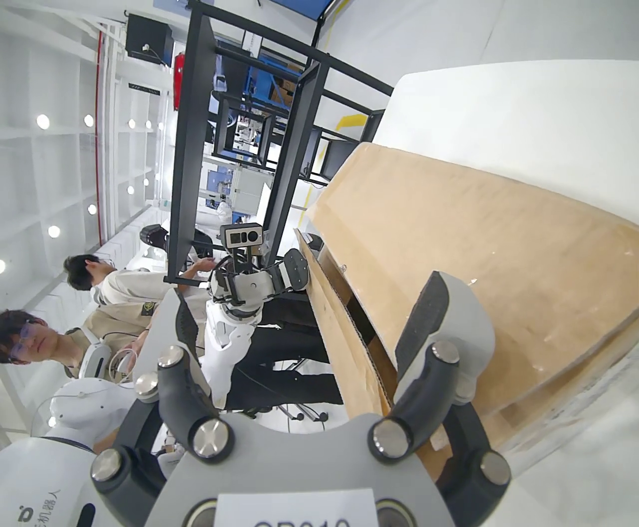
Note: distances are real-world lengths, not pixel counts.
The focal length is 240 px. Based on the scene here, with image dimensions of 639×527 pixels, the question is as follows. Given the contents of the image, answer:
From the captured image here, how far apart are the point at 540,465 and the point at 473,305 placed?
277 mm

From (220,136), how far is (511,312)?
1.794 m

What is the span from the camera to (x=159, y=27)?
280.5cm

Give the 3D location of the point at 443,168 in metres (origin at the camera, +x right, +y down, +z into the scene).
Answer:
(0.101, -0.078, 0.179)

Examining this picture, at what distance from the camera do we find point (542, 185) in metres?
0.246

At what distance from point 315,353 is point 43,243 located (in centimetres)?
508.5

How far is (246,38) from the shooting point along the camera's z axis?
9.186 feet

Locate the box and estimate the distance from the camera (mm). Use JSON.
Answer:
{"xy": [327, 303], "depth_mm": 288}

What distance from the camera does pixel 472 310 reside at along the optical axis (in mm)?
80

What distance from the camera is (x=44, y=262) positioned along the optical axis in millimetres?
3692

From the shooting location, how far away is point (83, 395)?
47.1cm

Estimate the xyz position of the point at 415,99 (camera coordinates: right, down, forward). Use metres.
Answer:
(0.215, -0.356, 0.472)

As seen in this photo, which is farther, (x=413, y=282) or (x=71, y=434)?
(x=71, y=434)

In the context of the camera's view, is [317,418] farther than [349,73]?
Yes

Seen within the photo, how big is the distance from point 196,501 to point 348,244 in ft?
0.734

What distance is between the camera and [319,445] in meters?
0.064

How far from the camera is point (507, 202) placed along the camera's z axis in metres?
0.131

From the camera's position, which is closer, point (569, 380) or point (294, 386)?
point (569, 380)
